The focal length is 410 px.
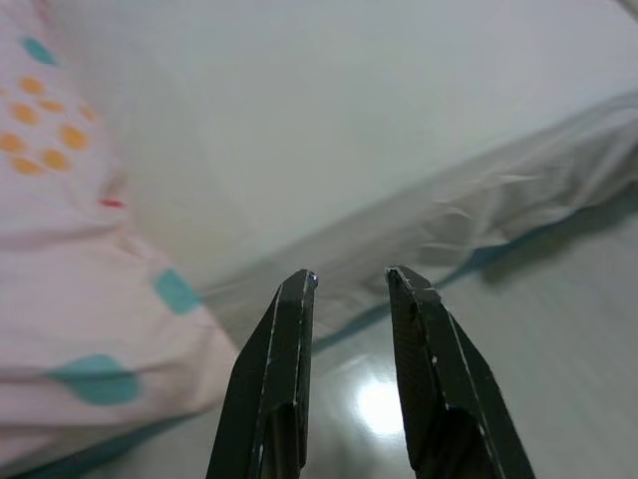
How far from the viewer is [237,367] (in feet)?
0.24

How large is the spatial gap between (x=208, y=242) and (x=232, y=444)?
254 mm

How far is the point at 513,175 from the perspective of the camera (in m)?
0.41

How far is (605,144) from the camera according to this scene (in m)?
0.46

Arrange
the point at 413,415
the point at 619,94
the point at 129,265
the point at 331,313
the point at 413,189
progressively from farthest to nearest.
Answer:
the point at 619,94 > the point at 331,313 > the point at 413,189 > the point at 129,265 > the point at 413,415

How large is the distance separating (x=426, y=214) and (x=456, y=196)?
0.127ft

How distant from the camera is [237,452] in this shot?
0.06 m

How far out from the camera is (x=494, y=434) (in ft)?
0.21

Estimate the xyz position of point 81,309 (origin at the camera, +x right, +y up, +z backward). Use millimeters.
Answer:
(-124, -37, -203)

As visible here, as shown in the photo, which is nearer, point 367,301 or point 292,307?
point 292,307

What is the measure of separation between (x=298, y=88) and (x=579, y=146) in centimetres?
31.7

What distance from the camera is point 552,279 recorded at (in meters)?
0.87

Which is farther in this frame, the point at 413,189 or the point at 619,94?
the point at 619,94

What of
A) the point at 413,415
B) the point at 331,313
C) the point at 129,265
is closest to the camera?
the point at 413,415

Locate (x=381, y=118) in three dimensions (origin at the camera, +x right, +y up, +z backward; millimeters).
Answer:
(59, 121, -407)

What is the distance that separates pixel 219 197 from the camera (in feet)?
1.07

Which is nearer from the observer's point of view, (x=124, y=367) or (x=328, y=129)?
(x=124, y=367)

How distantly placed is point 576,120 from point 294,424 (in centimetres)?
50.4

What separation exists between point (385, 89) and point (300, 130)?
11.8cm

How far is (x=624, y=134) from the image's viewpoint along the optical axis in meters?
0.47

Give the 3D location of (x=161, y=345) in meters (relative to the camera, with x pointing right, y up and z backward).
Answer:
(-0.088, -0.059, -0.217)

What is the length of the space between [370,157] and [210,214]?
15.7 cm

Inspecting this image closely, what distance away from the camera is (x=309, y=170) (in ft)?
1.17
